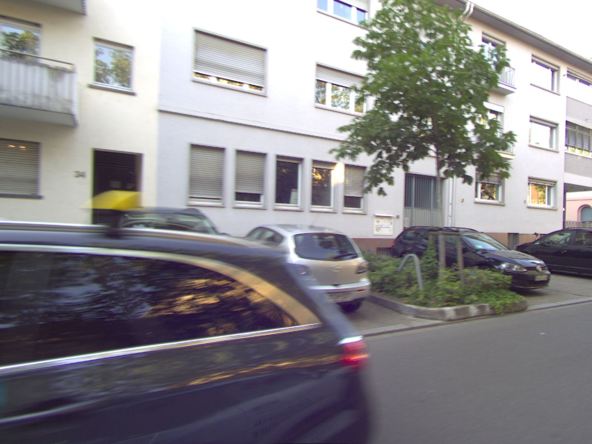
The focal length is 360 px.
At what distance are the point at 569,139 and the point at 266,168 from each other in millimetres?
19345

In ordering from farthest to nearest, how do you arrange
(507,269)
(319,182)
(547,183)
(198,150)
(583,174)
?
(583,174) > (547,183) > (319,182) > (198,150) > (507,269)

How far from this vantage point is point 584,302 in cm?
757

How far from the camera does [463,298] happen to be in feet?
21.7

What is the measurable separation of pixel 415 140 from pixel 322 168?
6.85 metres

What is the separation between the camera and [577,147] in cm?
2107

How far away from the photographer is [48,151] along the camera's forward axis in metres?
9.19

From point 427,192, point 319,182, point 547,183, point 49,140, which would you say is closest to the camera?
point 49,140

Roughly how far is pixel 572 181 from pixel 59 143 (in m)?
24.6

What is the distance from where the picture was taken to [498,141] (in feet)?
21.5

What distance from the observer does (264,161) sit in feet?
38.7

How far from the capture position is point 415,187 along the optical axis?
17.2 metres

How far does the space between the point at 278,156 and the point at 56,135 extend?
19.9 ft

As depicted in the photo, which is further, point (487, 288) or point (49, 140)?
point (49, 140)

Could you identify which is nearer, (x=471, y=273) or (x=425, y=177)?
(x=471, y=273)

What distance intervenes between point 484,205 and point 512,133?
10.9 m

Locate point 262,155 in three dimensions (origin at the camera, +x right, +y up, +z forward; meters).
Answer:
(-1.09, 2.08, 11.85)

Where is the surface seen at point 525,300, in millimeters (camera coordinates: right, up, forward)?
(4903, -1601, 7547)

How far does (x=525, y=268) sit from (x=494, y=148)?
2.89m

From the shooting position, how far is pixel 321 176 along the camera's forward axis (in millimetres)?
13863

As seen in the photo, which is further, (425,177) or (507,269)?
(425,177)

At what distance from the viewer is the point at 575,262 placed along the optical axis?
11.7 meters

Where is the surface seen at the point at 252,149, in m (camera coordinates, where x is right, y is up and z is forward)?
(-1.36, 2.19, 11.56)
